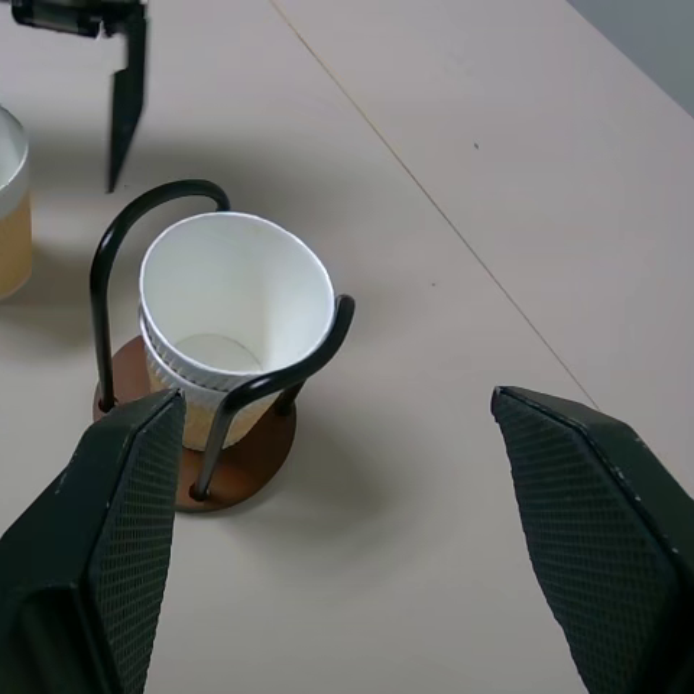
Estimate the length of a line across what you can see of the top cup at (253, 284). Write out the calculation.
True span ~ 7.1 cm
Edges: (146, 329), (317, 259)
Span in pixels = sqrt((317 - 146)**2 + (329 - 259)**2) = 185 px
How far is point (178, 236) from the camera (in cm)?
22.2
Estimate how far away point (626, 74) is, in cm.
61.1
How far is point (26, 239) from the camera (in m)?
0.29
